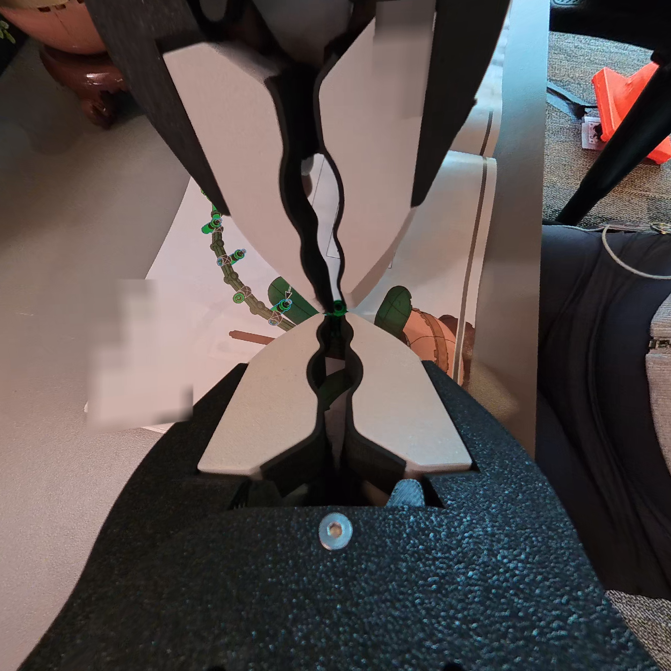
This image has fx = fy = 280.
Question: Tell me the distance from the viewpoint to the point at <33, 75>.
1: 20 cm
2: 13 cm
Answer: 1

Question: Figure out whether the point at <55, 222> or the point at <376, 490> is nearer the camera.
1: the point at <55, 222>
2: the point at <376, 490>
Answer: 2

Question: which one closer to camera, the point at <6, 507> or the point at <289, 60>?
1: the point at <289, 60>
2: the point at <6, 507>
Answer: 1

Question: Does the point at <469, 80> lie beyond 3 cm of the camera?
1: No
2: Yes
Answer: 2

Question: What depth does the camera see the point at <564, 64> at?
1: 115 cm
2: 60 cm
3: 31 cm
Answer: 1

